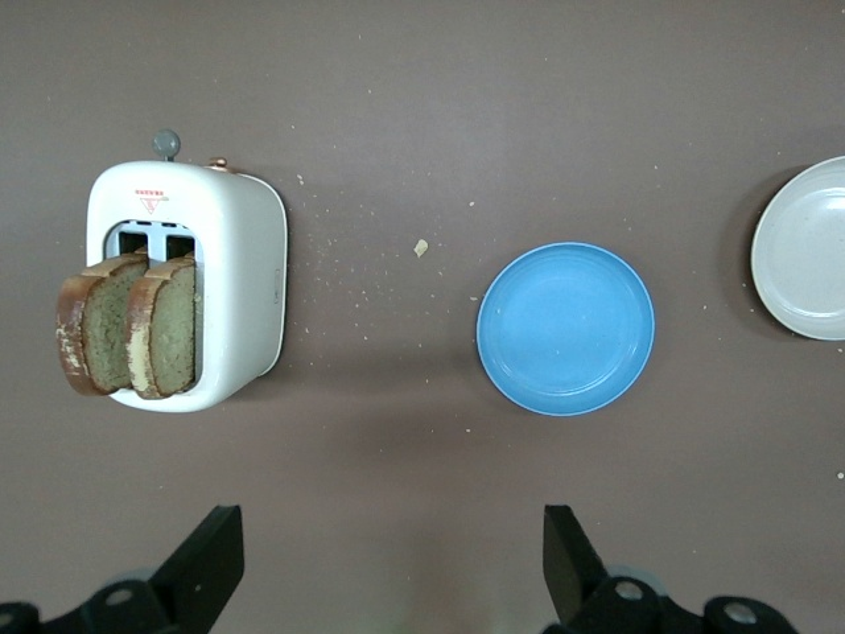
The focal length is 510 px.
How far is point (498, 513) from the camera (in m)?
0.64
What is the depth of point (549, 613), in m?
0.66
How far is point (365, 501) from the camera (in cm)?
64.5
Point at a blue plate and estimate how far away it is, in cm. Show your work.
Pixel: (568, 313)
Opposite edges: (477, 329), (654, 329)
Apparent size = 654 - 477 = 177 px
Actual size ≈ 19.8 cm
Distance from the camera = focal length × actual size / apparent size = 510 × 19.8 / 177 = 57.1 cm
